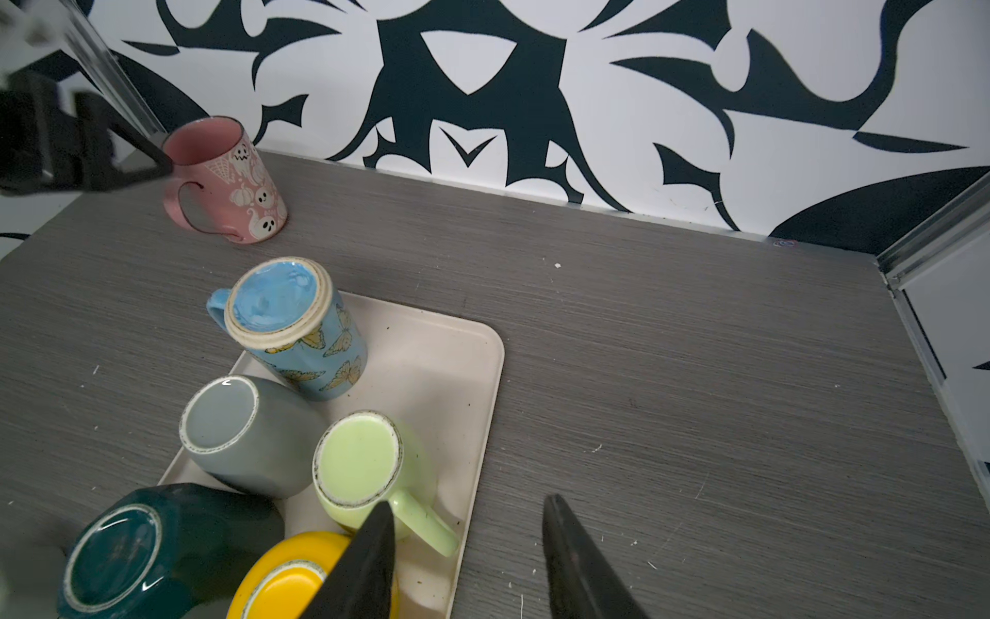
What offset, measured in the gripper's frame, separates the fingertips from the mug, in cm? No need to be exact.
28 left, then 4 up, then 34 forward

